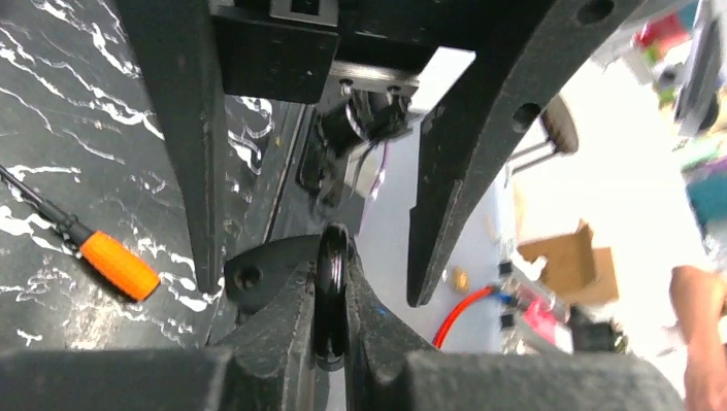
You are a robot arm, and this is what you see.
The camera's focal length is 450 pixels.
[request] Between the key at (332, 298) and the spot at (2, 334), how much farther out is the latter?
1) 16.3 cm
2) 9.1 cm
3) 29.0 cm
4) 5.1 cm
[reply] 1
[request] Depth of the spot at (507, 289) from the viewer?
1) 129.5 cm
2) 195.7 cm
3) 295.8 cm
4) 85.7 cm
[reply] 4
[request] Give the 3D distance separating the spot at (5, 323) and the spot at (619, 116).
1) 293.0 cm
2) 419.4 cm
3) 600.3 cm
[reply] 1
[request] How far from the camera would you say the spot at (619, 116) is?
1) 181.4 cm
2) 126.2 cm
3) 260.9 cm
[reply] 3
[request] I want to know how far the spot at (618, 141) is from the camera.
1) 255.9 cm
2) 159.3 cm
3) 410.9 cm
4) 99.2 cm
[reply] 1
[request] Camera-to-spot at (514, 346) range?
1) 11.0 cm
2) 82.4 cm
3) 42.1 cm
4) 21.5 cm
[reply] 2
